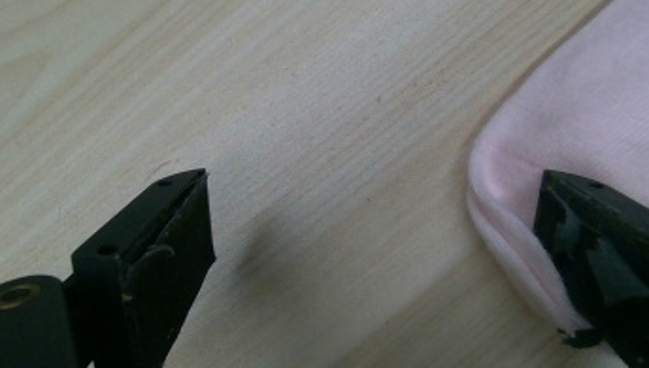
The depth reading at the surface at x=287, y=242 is 4.5 in.
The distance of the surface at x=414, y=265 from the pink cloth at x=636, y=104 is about 2.5 in.
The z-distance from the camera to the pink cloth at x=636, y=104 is 3.4 in.
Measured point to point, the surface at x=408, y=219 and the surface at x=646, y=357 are 2.2 in apart.
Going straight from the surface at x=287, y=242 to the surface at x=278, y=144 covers 1.1 in.
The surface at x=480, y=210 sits 3.9 in from the camera.
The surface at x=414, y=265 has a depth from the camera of 4.2 in.
